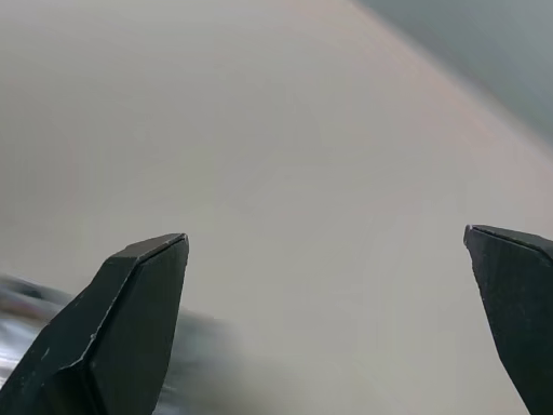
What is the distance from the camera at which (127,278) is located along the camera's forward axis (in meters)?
0.073

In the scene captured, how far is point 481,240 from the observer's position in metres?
0.098

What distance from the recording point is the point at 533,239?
0.085m

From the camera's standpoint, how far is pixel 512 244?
8.5cm

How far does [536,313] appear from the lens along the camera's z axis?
7.8cm

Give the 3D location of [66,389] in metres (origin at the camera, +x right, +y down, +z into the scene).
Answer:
(-0.028, 0.025, 0.058)

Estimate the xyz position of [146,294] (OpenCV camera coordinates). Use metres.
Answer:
(-0.023, 0.016, 0.076)

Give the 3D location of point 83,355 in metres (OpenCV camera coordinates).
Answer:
(-0.027, 0.020, 0.059)

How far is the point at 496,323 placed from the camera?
9.1 centimetres

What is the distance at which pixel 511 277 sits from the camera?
0.280ft

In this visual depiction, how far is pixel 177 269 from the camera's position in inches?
3.81

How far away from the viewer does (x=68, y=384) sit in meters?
0.058
